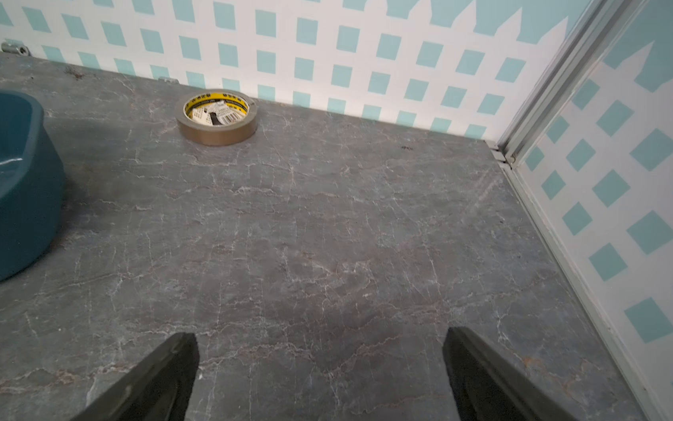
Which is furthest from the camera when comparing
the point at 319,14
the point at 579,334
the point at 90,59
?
the point at 90,59

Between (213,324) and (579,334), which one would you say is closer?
(213,324)

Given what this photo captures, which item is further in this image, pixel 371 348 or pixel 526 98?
pixel 526 98

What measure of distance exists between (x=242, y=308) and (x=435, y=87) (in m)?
0.397

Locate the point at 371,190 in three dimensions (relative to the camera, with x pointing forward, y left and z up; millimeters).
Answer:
(310, -39, 22)

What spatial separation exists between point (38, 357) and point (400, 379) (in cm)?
23.0

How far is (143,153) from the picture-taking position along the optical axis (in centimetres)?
28.5

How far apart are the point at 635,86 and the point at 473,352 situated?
0.402m

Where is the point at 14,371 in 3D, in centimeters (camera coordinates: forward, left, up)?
(14.9, 19.0, -8.8)

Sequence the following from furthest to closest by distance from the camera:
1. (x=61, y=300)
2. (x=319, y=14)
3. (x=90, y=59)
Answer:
(x=90, y=59) → (x=319, y=14) → (x=61, y=300)

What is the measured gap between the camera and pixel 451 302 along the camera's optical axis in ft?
0.776

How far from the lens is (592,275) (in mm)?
326

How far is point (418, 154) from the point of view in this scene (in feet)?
1.224

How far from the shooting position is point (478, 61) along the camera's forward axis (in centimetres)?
38.9

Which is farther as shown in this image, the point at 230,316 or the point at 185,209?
the point at 185,209

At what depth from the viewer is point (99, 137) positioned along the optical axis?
0.289 m

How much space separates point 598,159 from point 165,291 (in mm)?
481

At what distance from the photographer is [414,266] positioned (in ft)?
0.832

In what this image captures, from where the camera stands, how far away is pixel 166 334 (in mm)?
178

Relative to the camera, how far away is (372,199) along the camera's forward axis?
0.301 metres

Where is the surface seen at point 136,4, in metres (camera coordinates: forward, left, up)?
(0.355, 0.288, 0.275)

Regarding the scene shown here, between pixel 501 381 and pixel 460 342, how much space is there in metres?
0.019

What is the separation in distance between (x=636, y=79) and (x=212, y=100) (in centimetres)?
50.3
